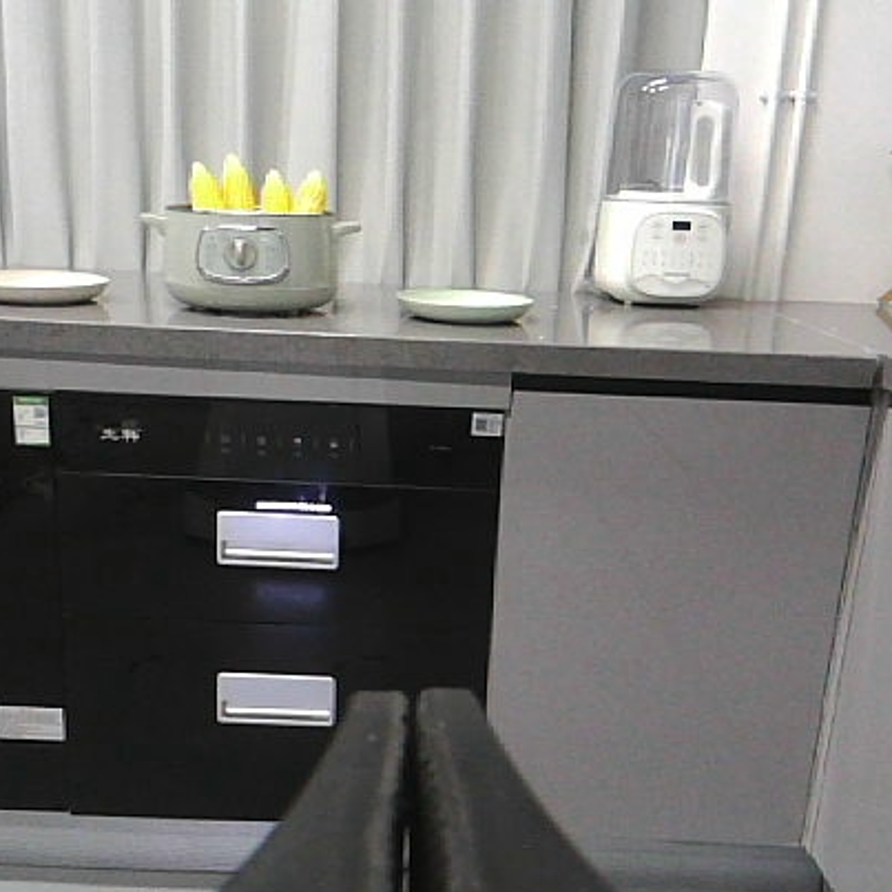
| length estimate for the white blender-like appliance | 37 cm. |
| closer: the white blender-like appliance or the pot | The pot. |
| 3D dist the pot at [231, 260] to the white blender-like appliance at [665, 211] | 72 cm. |
